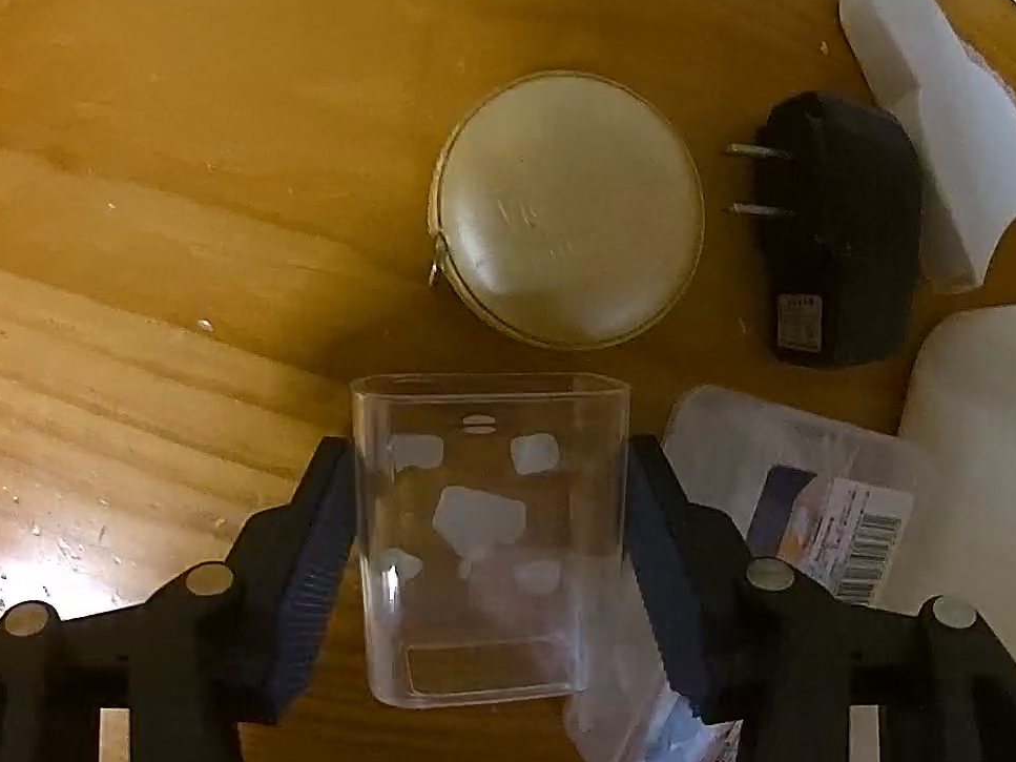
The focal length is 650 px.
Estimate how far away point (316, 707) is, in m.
0.12
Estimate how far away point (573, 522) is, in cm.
10.7
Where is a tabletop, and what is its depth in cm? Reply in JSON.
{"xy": [63, 217], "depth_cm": 11.5}
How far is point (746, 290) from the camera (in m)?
0.14
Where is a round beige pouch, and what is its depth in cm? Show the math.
Location: (567, 207)
Endpoints: (467, 114), (666, 313)
Apparent size = sqrt((666 - 467)^2 + (313 - 114)^2) = 281 px
Physical size ≈ 5.3 cm
Depth = focal length * physical size / apparent size = 650 * 5.3 / 281 = 12.3 cm
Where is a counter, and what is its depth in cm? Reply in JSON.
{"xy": [63, 132], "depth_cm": 11.5}
